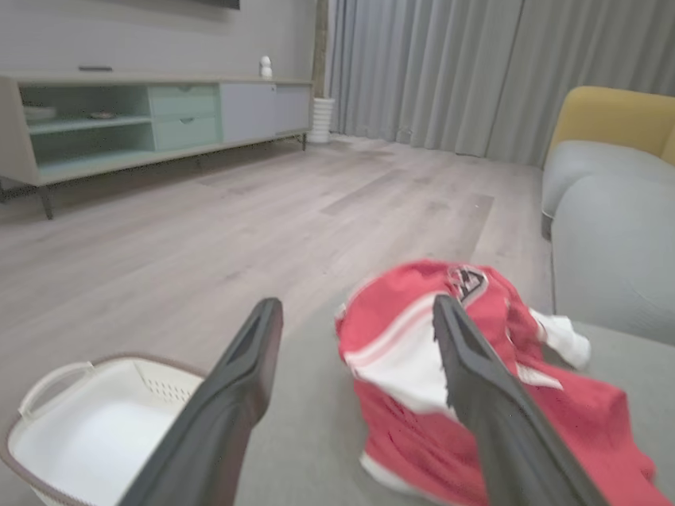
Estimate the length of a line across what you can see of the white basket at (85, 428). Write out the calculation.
True size ~ 25.0 cm
Edges: (39, 496), (137, 354)
Apparent size = sqrt((137 - 39)**2 + (496 - 354)**2) = 173 px
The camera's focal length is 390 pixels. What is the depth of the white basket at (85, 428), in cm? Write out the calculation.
Distance from the camera = focal length * true size / apparent size = 390 * 25.0 / 173 = 56.4 cm
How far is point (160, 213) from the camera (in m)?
1.66
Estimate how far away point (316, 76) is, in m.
3.35
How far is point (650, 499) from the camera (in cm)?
21.9
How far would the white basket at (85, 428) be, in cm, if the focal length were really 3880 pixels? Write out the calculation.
Distance from the camera = focal length * true size / apparent size = 3880 * 25.0 / 173 = 560.7 cm
